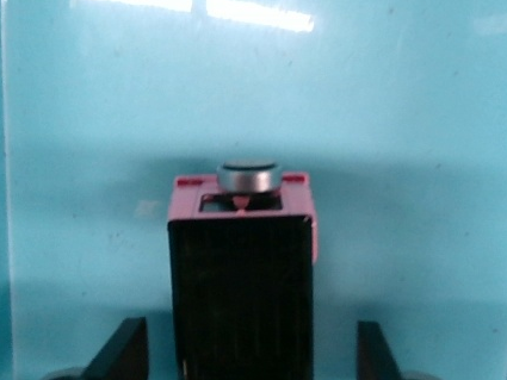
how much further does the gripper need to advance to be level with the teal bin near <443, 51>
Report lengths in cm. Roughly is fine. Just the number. 3
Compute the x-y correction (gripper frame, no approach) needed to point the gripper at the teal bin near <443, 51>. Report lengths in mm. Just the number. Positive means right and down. (74, -105)
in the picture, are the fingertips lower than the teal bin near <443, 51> yes
